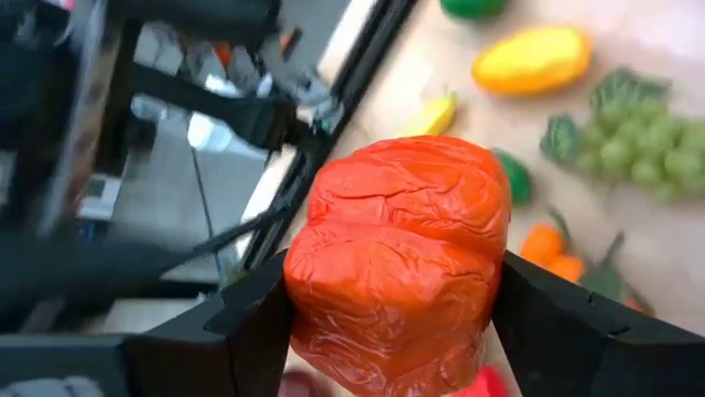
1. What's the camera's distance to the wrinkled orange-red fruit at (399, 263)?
approximately 7.8 cm
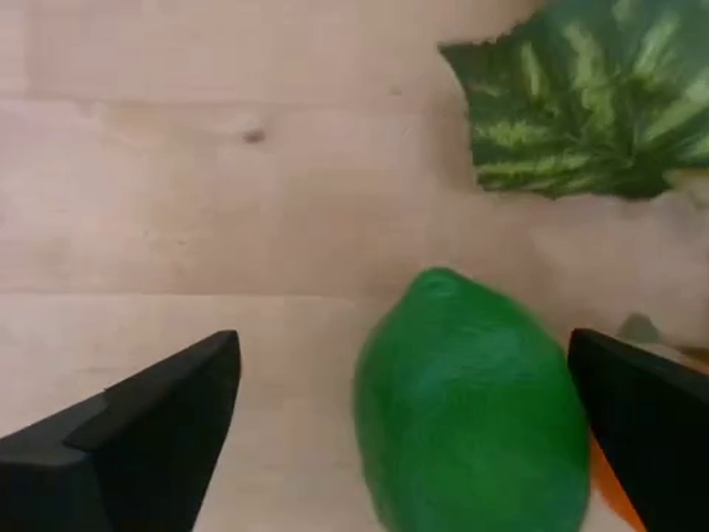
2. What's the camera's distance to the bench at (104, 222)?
approximately 11.7 cm
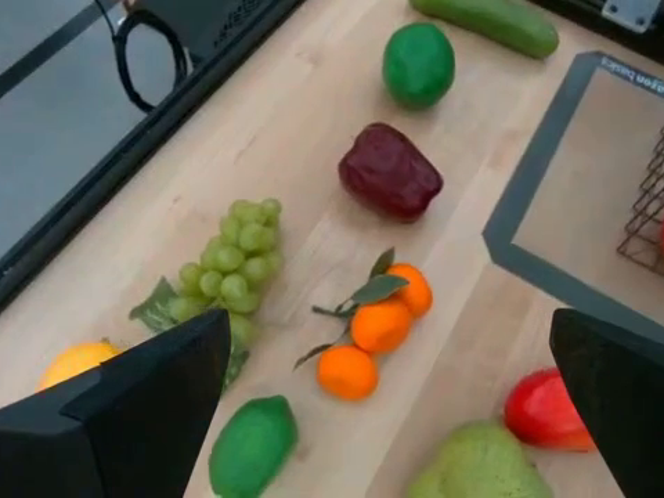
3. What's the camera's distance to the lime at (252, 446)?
approximately 27.5 cm
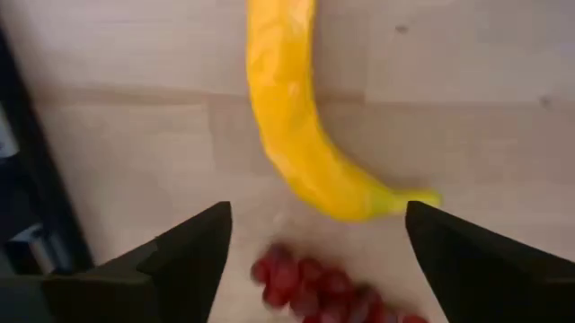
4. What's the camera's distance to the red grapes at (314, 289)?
approximately 18.1 cm
